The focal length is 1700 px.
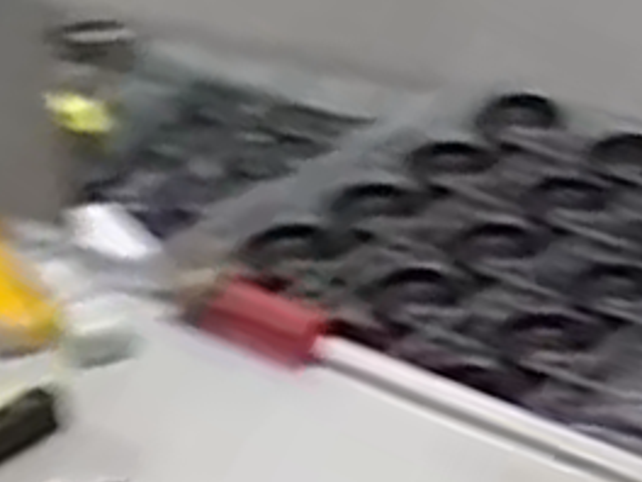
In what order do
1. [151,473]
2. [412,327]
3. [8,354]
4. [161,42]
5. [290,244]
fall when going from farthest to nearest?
[161,42] > [290,244] > [412,327] > [8,354] > [151,473]

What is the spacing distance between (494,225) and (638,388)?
0.538 feet

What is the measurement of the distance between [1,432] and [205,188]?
1.940ft

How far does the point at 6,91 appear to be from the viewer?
2.876ft

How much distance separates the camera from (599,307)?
74.6 cm

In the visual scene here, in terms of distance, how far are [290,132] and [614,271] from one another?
1.436ft

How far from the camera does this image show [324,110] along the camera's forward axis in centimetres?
119.3

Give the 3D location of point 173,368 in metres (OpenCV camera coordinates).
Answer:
(-0.054, 0.047, 0.639)

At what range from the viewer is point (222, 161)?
1141 millimetres

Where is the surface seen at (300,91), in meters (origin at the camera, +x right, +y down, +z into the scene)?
(-0.014, -0.108, 1.255)

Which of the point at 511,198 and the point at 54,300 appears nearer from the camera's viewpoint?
the point at 54,300

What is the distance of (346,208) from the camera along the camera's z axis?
2.748ft

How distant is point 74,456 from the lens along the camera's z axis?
1.723ft

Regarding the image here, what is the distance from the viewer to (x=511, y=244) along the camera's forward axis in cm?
80.4

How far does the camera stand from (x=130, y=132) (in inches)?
46.13

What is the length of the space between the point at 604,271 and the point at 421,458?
0.24 m

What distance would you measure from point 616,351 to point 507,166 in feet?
0.65

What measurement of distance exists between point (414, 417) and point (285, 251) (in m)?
0.22

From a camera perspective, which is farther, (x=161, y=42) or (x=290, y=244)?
(x=161, y=42)

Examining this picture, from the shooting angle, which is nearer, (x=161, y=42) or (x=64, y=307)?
(x=64, y=307)

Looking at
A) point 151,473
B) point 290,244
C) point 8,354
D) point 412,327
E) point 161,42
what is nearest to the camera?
point 151,473

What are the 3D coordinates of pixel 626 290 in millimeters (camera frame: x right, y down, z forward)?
(138, 22, 761)

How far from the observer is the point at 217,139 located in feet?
3.86
